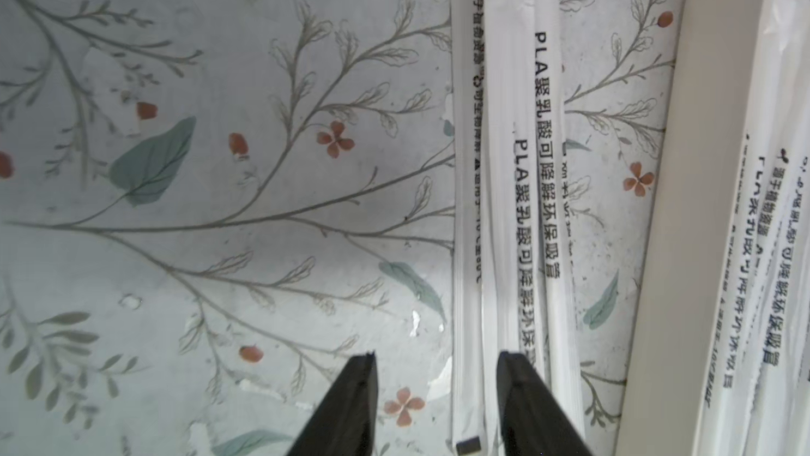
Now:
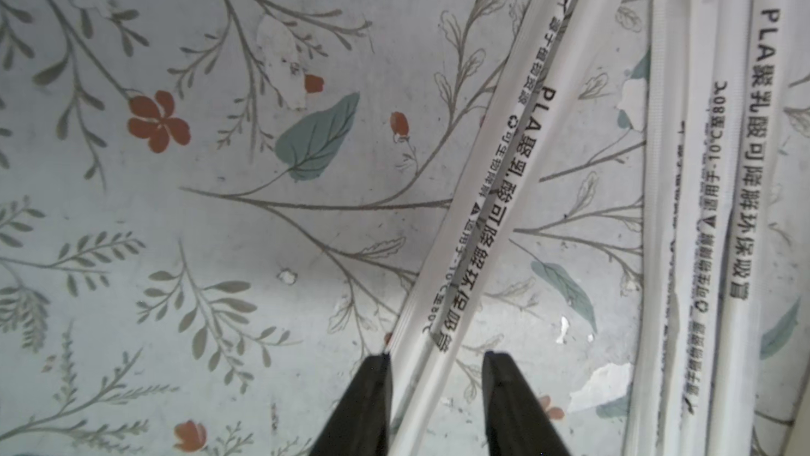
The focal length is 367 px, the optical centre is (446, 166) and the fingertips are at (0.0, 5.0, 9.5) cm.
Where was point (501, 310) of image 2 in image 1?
[354, 311]
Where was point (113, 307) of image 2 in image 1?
out of view
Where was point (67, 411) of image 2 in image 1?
out of view
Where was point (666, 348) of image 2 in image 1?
[505, 328]
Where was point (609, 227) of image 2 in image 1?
[447, 224]
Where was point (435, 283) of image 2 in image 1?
[287, 293]
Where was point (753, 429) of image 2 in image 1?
[591, 392]
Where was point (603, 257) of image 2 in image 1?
[444, 252]
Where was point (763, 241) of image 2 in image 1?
[572, 225]
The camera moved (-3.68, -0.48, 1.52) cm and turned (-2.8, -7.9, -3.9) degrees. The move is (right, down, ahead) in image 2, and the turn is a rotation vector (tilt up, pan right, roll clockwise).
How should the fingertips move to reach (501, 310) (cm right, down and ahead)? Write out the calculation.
Match in image 1: (354, 311)
Lens distortion: small
Corrected for the turn = (354, 311) rotated by (2.8, 7.9, 3.9) degrees = (399, 283)
Shift in x = 399 - 501 = -102 px
Pixels from centre = 399 - 446 = -47 px
Depth = (focal length * move right - pixels from centre * move ahead) / shift = (367 * (-3.68) - (-47) * 1.52) / (-102) = (-1350.56 - (-71.44)) / (-102) = -1279.12 / (-102) = 12.5 cm
Right of the camera ≈ 1.9 cm
Down from the camera ≈ 4.6 cm
From the fingertips = (right, down, depth) - fingertips = (1.9, 4.6, 12.5) - (0.0, 5.0, 9.5) = (1.9, -0.4, 3.0) cm
Would the fingertips close on that exact spot? no
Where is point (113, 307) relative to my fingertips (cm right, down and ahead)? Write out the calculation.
Match in image 1: out of view, so can't triangulate
Depth ≈ 12.0 cm
Right of the camera ≈ -10.9 cm
Down from the camera ≈ 4.4 cm
From the fingertips = (right, down, depth) - fingertips = (-10.9, 4.4, 12.0) - (0.0, 5.0, 9.5) = (-10.9, -0.6, 2.5) cm
Would the fingertips close on that exact spot? no
